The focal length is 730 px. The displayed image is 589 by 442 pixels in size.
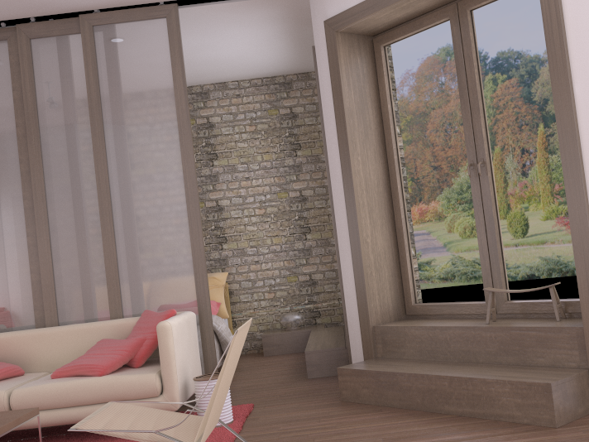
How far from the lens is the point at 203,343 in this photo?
5.86m

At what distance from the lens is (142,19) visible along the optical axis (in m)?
6.00

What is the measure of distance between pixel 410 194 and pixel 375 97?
2.75ft

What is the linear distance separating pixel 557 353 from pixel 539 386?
1.43 feet

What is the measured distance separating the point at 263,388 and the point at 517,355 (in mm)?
2433

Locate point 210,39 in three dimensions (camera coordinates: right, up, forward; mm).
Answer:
(-806, 1749, 7107)

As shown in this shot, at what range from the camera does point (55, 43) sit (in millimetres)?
6095

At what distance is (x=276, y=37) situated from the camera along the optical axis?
23.9 ft

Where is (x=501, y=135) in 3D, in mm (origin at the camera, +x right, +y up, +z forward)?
(1417, 586, 4948)

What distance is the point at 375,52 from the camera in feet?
19.2

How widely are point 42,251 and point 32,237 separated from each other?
0.15m

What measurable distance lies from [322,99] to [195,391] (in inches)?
96.9

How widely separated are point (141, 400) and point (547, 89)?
3.31 m

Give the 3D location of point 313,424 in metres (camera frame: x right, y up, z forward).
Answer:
(0.12, -1.29, 4.69)

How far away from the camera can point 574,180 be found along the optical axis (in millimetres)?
4093

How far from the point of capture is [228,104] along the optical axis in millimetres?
8810

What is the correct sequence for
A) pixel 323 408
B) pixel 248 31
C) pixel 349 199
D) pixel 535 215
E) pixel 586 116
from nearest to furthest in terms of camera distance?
pixel 586 116 < pixel 535 215 < pixel 323 408 < pixel 349 199 < pixel 248 31

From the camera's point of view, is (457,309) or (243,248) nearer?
(457,309)

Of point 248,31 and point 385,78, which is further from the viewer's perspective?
point 248,31

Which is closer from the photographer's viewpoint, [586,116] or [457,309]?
[586,116]

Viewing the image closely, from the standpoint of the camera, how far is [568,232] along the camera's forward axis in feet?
15.0

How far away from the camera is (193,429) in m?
3.92

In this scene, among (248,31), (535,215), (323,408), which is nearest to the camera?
(535,215)
